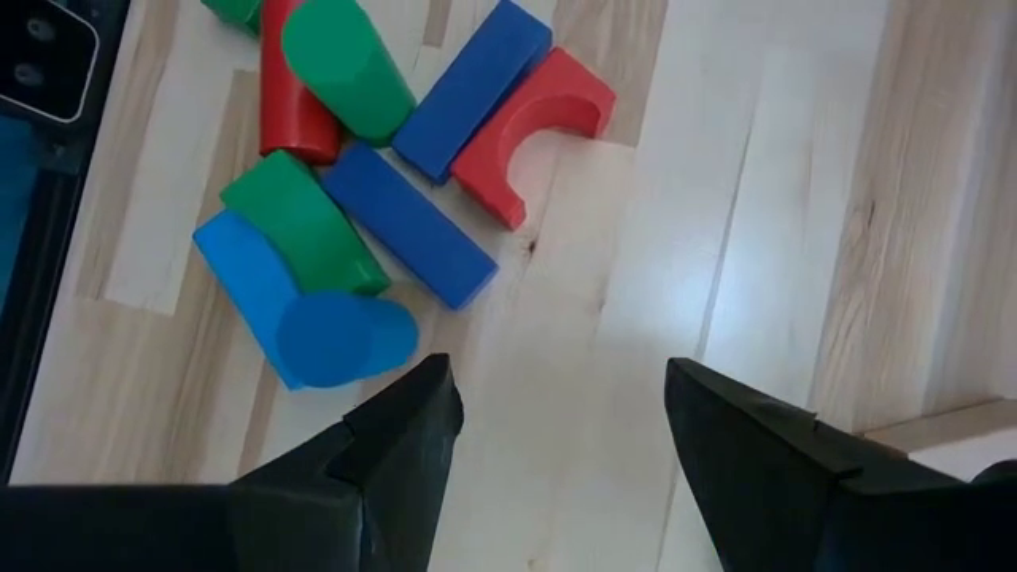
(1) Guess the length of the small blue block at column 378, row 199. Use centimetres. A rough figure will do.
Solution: 7 cm
